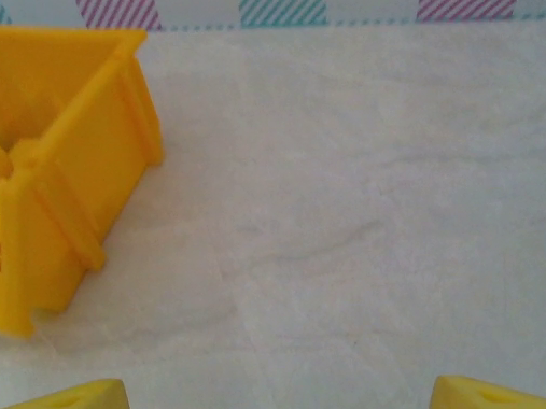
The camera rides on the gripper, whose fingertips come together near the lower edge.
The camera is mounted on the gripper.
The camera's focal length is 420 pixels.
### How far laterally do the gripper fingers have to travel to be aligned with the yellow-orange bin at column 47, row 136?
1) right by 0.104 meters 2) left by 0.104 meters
2) left by 0.104 meters

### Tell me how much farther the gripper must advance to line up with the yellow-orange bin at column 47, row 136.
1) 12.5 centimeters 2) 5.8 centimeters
1) 12.5 centimeters

